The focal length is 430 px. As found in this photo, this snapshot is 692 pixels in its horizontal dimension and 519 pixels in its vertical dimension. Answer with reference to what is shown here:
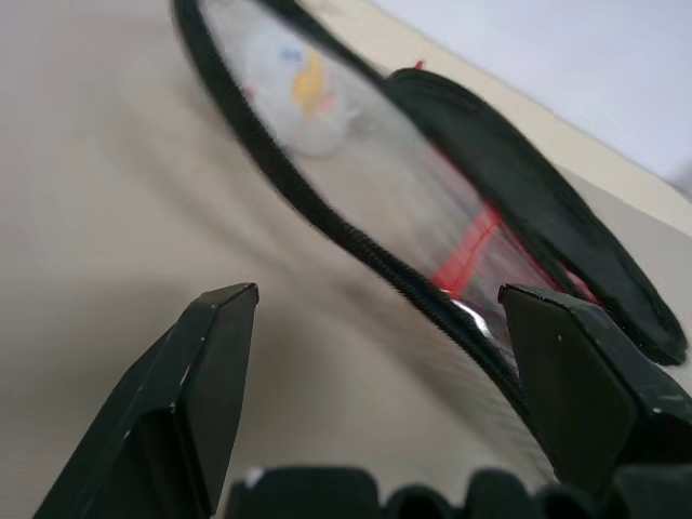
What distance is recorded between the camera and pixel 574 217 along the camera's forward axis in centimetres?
31.2

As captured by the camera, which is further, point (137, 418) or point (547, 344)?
point (547, 344)

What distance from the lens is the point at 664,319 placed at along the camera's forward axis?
11.40 inches

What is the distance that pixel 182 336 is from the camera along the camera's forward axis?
2.75 inches

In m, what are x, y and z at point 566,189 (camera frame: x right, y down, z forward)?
(0.172, -0.058, 0.330)

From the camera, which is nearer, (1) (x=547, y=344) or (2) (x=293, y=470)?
(2) (x=293, y=470)

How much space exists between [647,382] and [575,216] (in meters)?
0.29

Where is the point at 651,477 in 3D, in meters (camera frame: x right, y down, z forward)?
(0.038, 0.026, 0.052)

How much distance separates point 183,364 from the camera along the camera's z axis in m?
0.06

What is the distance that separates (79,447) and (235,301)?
3.6 centimetres

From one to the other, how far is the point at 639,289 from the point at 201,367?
1.061 ft

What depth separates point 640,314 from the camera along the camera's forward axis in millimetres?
280

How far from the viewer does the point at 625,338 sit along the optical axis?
0.07 meters

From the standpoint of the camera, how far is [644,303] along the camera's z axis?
289 millimetres

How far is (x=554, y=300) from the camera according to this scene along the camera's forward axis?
81 mm

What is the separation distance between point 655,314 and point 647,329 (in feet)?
0.07

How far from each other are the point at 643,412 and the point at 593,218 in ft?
1.07

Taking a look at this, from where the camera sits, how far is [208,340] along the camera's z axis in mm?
69

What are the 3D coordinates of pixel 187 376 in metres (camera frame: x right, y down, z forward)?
(-0.023, 0.017, 0.063)

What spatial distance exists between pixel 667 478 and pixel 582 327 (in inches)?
1.01
